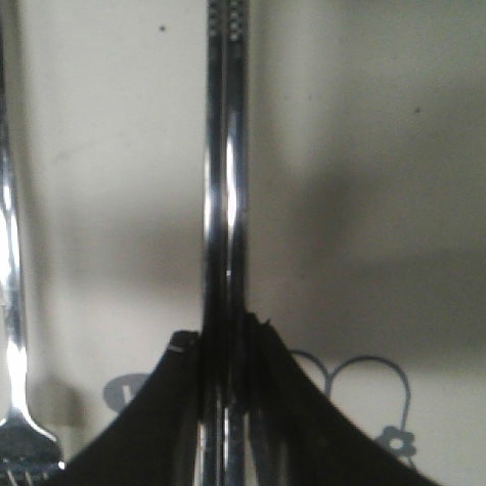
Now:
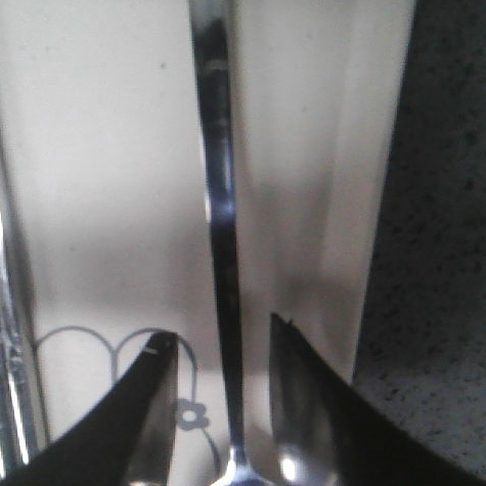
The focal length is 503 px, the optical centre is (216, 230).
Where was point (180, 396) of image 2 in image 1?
[387, 424]
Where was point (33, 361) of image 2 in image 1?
hidden
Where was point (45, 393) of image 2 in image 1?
hidden
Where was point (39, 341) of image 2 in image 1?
hidden
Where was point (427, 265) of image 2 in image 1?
out of view
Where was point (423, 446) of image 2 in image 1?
on the gripper
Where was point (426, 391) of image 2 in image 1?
out of view
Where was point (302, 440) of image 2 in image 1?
on the gripper
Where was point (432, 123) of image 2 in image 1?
out of view
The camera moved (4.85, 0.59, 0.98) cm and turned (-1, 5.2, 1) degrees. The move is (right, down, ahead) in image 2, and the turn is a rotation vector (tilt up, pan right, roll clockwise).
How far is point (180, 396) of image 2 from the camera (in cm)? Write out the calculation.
Same point in image 1: (387, 424)
Lens distortion: small
Corrected for the turn = (387, 424) rotated by (1, -5.2, -1) degrees = (340, 407)
Shift in x = 340 - 180 = 160 px
Pixels from centre = 340 - 216 = 124 px
Depth = (focal length × move right - pixels from centre × move ahead) / shift = (503 × 4.85 - 124 × 0.98) / 160 = (2439.55 - 121.52) / 160 = 2318.03 / 160 = 14.5 cm
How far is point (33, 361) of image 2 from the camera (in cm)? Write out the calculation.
Same point in image 1: hidden, so can't triangulate
Depth by eye ≈ 14.2 cm
